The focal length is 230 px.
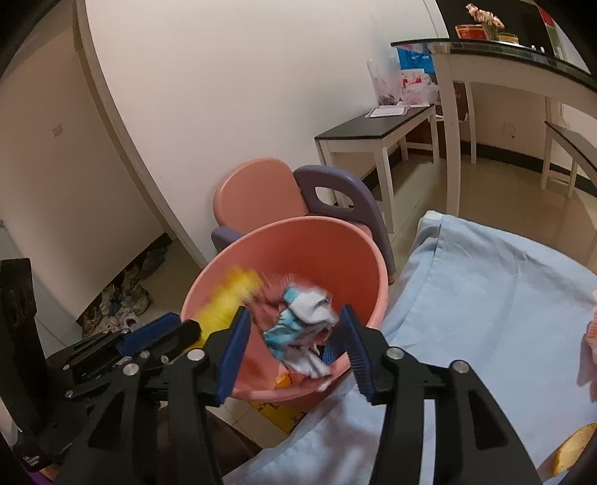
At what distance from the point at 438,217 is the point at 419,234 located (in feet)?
0.101

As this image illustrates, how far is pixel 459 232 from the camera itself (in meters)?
0.196

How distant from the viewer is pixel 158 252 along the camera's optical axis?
4.996ft

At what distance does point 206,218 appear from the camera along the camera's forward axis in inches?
26.55

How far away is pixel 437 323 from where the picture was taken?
0.160 metres

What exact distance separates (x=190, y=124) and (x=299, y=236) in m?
0.529

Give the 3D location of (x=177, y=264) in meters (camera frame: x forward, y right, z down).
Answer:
(1.392, -0.796, 0.074)

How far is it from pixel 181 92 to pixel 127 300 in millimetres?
1237

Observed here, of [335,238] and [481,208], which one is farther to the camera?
[481,208]

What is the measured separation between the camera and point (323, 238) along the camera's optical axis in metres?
0.283

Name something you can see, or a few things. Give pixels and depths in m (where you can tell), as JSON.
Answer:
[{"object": "light blue cloth", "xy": [485, 299], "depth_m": 0.156}, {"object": "yellow wrapper", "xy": [231, 295]}, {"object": "bucket", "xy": [299, 231], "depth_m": 0.299}]

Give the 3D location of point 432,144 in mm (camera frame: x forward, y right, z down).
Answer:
(1236, 923, -742)

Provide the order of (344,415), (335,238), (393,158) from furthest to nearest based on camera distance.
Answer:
(393,158)
(335,238)
(344,415)

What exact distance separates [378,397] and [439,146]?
174.3cm

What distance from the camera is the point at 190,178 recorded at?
1.968ft

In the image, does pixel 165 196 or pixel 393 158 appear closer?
pixel 165 196

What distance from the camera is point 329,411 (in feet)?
0.446

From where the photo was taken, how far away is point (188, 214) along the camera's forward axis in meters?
0.630
